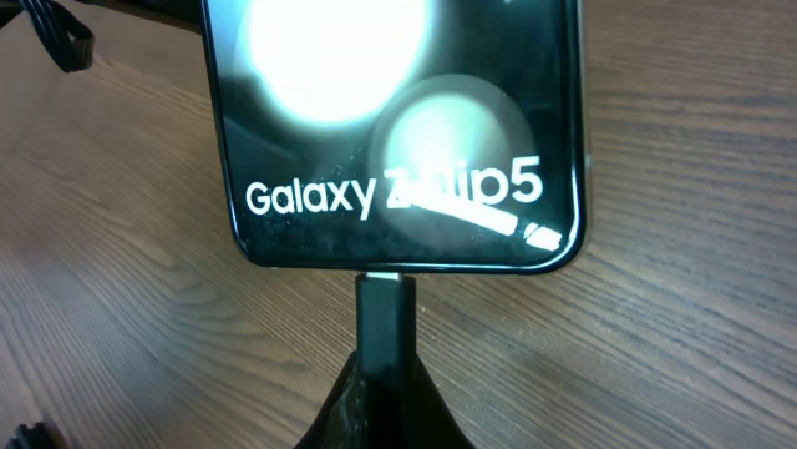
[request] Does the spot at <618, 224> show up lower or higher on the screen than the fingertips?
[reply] Higher.
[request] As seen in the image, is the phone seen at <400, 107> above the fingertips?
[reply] Yes.
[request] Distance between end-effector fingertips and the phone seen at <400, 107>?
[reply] 6.1 cm.
